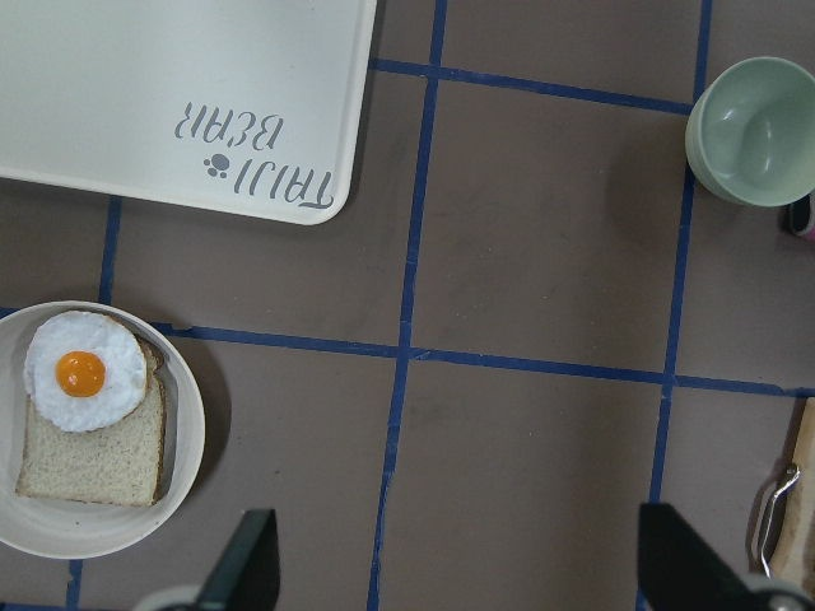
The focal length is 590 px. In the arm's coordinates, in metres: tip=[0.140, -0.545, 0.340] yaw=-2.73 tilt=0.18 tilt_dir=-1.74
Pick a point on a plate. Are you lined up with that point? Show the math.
Plate: pixel (52, 528)
Where the gripper would land: (385, 392)
Offset right in the picture ≈ -0.267 m
Offset up in the picture ≈ -0.101 m
Picture right, in the arm's axes = (cos(yaw), sin(yaw)) = (cos(-2.73), sin(-2.73)) = (-0.916, -0.400)
Picture up, in the arm's axes = (-sin(yaw), cos(yaw)) = (0.400, -0.916)
Move = offset right · picture right + offset up · picture up = -0.267 · (-0.916, -0.400) + (-0.101) · (0.400, -0.916) = (0.204, 0.199) m
Target = tip + move = (0.140, -0.545) + (0.204, 0.199) = (0.344, -0.346) m
Length of the move = √(0.204² + 0.199²) = 0.285 m
Lined up (within 0.02 m)? 0.285 ≥ 0.02, so no
